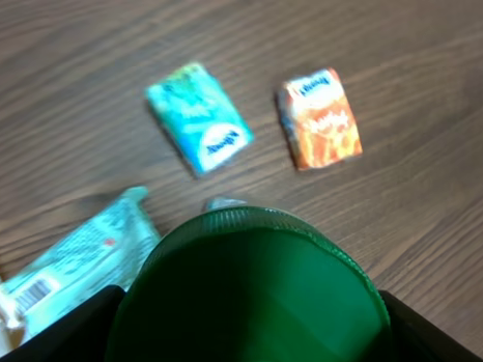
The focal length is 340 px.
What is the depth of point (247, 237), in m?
0.074
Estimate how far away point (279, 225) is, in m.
0.076
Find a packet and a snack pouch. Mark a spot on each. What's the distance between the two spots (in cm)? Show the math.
Packet: pixel (198, 114), depth: about 24.9 cm
Snack pouch: pixel (96, 258), depth: about 23.2 cm
Difference in the image plane: about 12.4 cm
Depth difference = 24.9 - 23.2 = 1.7 cm
Straight-line distance = sqrt(difference in the image plane^2 + depth difference^2) = sqrt(12.4^2 + 1.7^2) = 12.5 cm
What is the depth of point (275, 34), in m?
0.297
